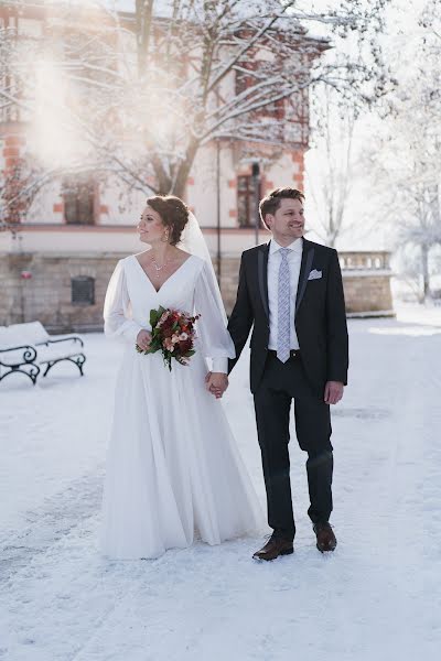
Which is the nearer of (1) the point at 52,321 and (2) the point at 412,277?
(1) the point at 52,321

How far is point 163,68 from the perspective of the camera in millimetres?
13648

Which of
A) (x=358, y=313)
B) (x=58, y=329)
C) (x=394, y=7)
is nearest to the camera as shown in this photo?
(x=394, y=7)

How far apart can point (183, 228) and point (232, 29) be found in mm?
7789

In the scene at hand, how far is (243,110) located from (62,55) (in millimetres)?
3233

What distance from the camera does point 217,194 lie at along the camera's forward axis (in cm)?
2703

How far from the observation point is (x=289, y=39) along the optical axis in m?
13.8

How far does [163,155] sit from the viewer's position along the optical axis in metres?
14.2

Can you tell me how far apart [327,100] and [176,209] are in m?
8.44

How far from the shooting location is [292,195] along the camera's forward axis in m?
4.63

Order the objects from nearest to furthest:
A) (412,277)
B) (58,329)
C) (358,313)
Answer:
(58,329) → (358,313) → (412,277)

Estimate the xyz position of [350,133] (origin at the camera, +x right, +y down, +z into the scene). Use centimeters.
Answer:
(575, -874, 3725)

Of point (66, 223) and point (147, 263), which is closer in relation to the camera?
point (147, 263)

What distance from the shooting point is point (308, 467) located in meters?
4.77

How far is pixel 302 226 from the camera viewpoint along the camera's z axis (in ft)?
15.3

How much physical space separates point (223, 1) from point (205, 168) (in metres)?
15.6

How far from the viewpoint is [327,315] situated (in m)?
4.66

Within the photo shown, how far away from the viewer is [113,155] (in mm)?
13875

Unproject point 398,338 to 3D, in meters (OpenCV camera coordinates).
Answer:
(4.35, 0.20, 20.52)

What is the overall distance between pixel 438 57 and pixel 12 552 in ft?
50.5

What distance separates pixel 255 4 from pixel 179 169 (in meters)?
2.60

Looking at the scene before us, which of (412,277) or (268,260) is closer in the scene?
(268,260)

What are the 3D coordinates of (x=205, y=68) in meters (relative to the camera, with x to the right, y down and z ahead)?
(-0.21, -3.71, 11.88)
